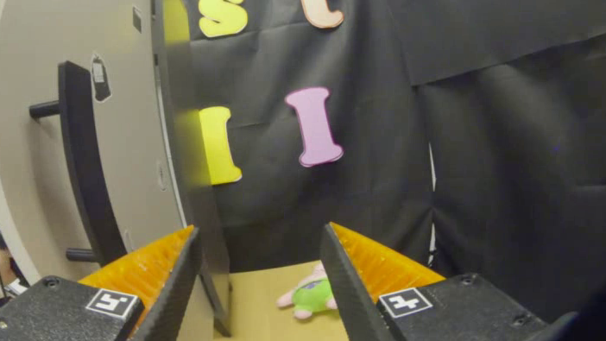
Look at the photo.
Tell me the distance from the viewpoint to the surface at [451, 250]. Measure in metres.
Approximately 0.934 metres.

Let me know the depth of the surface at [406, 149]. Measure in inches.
Approximately 37.6 inches.

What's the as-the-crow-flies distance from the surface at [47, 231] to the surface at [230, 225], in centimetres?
Approximately 87.4 centimetres.

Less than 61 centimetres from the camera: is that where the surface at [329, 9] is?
No.

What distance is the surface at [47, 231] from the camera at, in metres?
Approximately 0.095 metres.

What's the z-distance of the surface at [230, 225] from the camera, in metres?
Approximately 0.941 metres.

